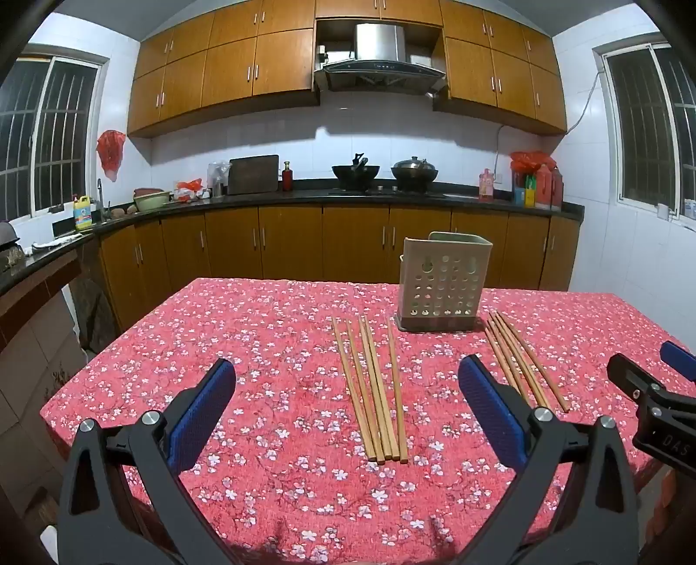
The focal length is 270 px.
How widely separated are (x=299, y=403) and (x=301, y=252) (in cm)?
135.5

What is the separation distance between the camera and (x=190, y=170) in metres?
1.892

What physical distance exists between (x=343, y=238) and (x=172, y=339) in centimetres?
125.7

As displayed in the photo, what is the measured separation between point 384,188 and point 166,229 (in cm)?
149.5

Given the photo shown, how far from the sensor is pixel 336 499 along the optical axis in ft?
0.519

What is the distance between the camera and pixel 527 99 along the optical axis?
131.7cm

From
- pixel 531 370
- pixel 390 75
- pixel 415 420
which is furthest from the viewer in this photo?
pixel 390 75

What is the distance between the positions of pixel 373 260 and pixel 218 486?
4.852 ft

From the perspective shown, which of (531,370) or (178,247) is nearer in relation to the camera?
(531,370)

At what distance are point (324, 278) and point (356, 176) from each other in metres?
0.667

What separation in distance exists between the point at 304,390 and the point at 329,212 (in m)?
1.304

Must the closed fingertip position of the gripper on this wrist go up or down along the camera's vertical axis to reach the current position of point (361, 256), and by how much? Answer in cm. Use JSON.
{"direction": "up", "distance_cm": 18.8}

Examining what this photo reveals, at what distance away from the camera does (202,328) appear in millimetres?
388

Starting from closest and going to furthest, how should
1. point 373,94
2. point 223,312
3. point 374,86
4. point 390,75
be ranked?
point 223,312 < point 390,75 < point 374,86 < point 373,94

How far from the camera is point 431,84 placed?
4.745 ft

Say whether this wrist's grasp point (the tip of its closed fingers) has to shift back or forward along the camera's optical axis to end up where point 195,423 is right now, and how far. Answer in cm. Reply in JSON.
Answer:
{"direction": "back", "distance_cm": 6.0}

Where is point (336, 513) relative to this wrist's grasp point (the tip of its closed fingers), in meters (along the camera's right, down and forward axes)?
(-0.008, 0.139, 0.016)

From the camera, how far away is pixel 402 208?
1467mm

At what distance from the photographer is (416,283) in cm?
37.4

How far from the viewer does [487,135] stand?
1768mm

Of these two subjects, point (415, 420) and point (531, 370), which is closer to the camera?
point (415, 420)

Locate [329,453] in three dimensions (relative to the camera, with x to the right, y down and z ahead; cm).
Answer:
(-1.6, 15.2, 20.2)

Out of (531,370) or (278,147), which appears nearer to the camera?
(531,370)

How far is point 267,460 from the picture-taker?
7.46 inches

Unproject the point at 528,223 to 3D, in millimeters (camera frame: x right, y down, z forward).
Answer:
(1216, -394, 1470)

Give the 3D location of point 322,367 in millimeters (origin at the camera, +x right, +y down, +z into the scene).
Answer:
(-31, 106, 321)

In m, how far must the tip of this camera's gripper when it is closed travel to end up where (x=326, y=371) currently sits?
0.198
